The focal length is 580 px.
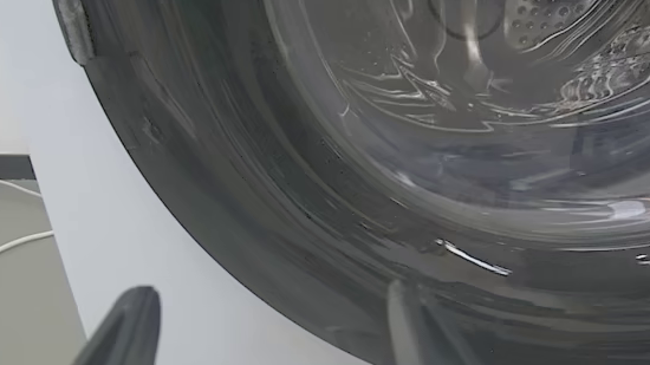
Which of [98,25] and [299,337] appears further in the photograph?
[299,337]

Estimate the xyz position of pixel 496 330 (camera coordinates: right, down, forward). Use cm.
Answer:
(10.9, 9.4, 36.5)

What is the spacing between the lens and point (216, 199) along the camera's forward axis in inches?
13.45

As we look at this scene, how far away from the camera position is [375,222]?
364mm

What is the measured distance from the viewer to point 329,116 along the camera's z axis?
368mm

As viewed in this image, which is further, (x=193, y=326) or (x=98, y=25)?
(x=193, y=326)

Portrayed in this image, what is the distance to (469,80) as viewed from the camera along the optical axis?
38.5 cm

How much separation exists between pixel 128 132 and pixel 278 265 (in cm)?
11.9

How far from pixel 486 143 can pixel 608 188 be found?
8.2 centimetres

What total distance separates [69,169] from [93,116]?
0.149 ft

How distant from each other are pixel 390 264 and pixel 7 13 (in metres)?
0.264

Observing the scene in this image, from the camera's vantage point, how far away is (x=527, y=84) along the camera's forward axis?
0.386 meters

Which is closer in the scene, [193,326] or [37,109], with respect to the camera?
[37,109]

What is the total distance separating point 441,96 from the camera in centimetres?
38.8

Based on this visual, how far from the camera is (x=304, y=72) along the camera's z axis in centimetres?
35.2

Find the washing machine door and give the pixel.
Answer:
(612, 349)

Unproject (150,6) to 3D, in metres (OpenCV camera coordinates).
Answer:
(-0.087, -0.086, 0.296)

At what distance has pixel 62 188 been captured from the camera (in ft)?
1.249
